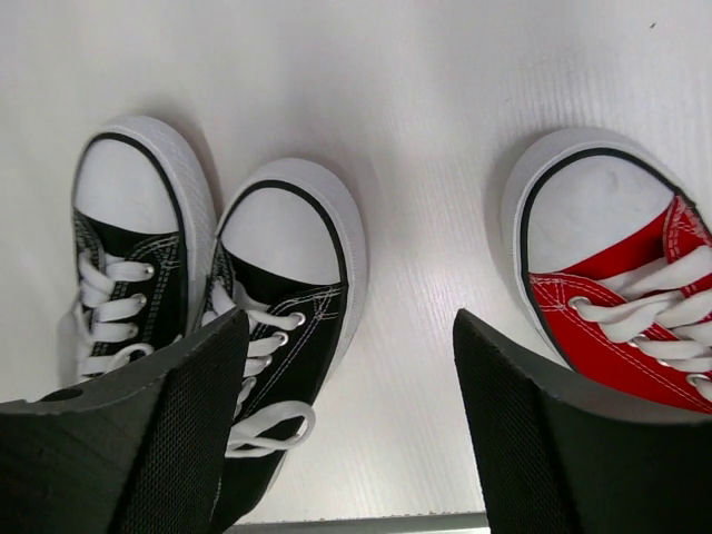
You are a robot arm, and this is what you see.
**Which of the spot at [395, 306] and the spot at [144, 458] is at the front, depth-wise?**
spot at [144, 458]

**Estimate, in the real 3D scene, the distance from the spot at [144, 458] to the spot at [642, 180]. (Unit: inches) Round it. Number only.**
8

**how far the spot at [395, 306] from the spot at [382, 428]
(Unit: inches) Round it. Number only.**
4

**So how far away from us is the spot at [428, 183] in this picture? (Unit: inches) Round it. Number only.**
9

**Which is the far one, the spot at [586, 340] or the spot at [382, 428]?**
spot at [382, 428]

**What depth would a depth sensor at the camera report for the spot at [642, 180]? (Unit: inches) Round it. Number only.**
7

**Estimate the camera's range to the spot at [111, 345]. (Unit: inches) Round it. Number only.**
9

